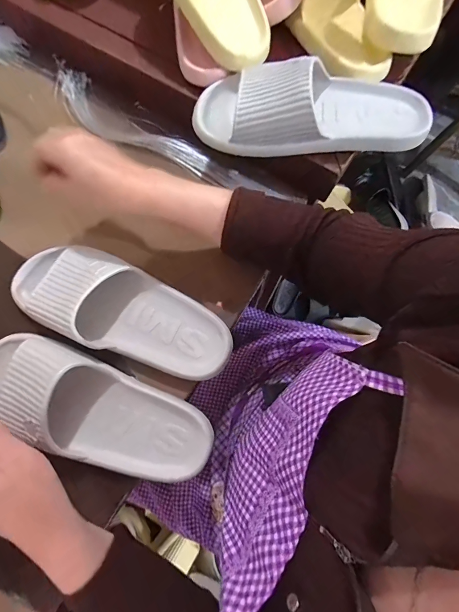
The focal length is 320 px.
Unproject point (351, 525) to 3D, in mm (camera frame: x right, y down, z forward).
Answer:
(74, 133, 193)

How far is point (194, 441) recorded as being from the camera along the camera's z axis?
0.348m

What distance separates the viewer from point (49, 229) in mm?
528

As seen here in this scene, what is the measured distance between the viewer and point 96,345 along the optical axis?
1.189 ft

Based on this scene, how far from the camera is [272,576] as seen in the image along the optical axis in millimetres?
214

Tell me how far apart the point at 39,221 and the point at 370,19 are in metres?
0.541

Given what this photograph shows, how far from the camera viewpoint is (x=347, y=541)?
7.41 inches

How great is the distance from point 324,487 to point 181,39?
517mm

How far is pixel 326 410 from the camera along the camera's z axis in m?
0.220

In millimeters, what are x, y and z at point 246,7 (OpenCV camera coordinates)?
(19, -346, 370)

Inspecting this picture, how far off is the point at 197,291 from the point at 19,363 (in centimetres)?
21.2

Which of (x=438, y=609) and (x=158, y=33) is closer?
(x=438, y=609)

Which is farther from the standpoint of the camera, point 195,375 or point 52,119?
point 52,119

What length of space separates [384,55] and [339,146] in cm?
14.1

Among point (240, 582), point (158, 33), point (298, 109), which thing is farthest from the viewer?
point (158, 33)

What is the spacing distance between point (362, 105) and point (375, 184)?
0.989m

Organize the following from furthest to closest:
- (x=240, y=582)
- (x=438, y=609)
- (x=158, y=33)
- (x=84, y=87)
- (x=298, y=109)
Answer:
(x=84, y=87) > (x=158, y=33) > (x=298, y=109) > (x=240, y=582) > (x=438, y=609)

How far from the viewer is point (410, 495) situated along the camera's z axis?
14.5 cm

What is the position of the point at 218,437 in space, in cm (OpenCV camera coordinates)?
(-1.9, 21.6, 52.5)

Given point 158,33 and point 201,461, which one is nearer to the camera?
point 201,461

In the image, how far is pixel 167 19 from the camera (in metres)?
0.435

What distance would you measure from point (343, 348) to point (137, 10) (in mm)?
573

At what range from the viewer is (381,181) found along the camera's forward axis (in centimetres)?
123.1
